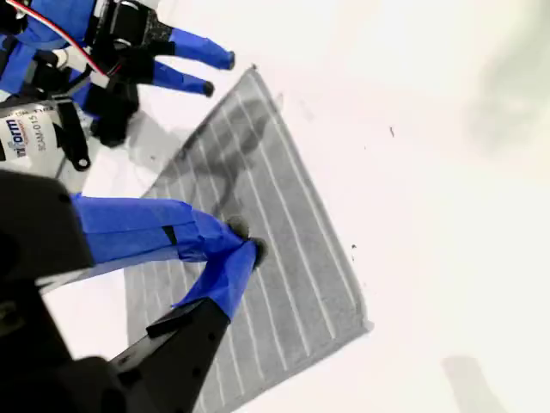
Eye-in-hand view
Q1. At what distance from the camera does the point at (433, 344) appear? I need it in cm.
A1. 21 cm

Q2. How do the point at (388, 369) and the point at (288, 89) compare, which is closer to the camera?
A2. the point at (388, 369)

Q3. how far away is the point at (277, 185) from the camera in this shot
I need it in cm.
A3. 31 cm

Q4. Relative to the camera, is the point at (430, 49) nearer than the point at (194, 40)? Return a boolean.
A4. true

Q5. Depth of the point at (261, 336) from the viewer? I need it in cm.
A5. 29 cm

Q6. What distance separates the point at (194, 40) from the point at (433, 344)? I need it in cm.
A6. 27 cm

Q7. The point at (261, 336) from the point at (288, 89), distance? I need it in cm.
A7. 20 cm

